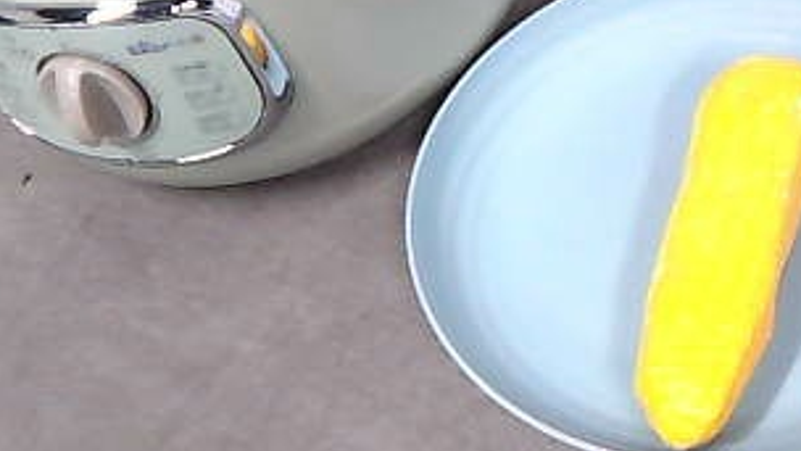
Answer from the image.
The object referred to as the yellow corn is roughly 12.8 centimetres long.
The scene depth at the knob at 93,96 is 38.3 centimetres.
To fit around the yellow corn, the fingers should spread 3.6 centimetres.
Relative to the camera, the plate sits at a depth of 42.9 centimetres.
